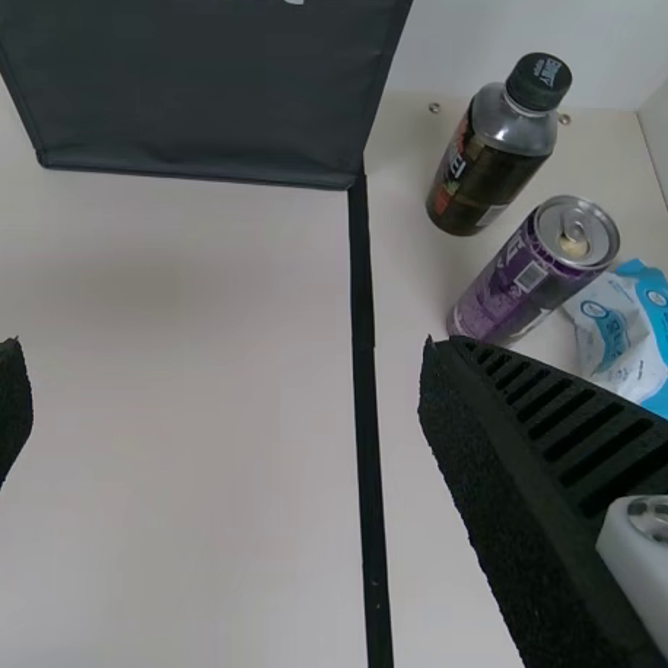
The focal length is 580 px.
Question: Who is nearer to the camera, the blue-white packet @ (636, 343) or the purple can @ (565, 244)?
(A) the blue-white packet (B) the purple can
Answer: (B) the purple can

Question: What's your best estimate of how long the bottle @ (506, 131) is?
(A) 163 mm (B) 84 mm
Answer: (A) 163 mm

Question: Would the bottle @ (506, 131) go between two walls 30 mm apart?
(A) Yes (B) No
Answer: (B) No

